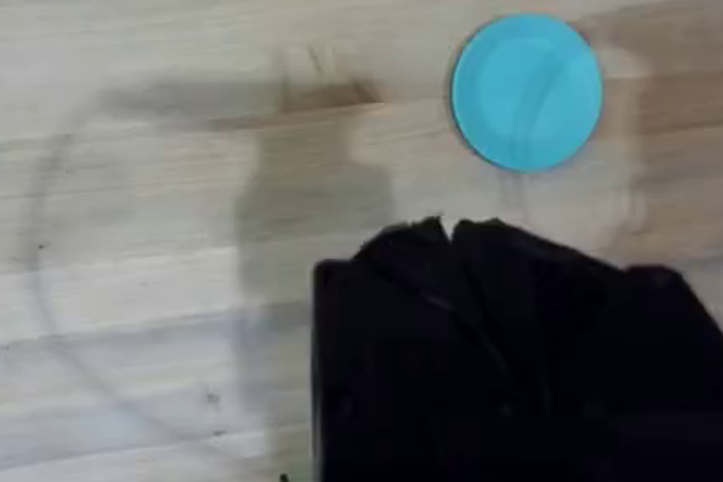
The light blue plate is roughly 11.4 cm across.
